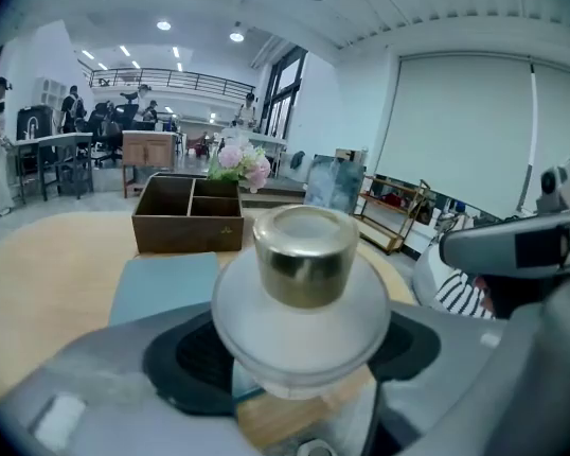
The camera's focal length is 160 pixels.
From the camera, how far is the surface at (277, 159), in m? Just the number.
3.087

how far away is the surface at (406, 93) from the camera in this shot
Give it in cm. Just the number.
123.4

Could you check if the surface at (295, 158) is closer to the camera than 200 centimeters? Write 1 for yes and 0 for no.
0

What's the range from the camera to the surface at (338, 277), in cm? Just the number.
6.7

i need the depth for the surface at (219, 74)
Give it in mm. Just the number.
4407

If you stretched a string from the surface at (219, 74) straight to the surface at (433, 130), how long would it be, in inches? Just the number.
282.5

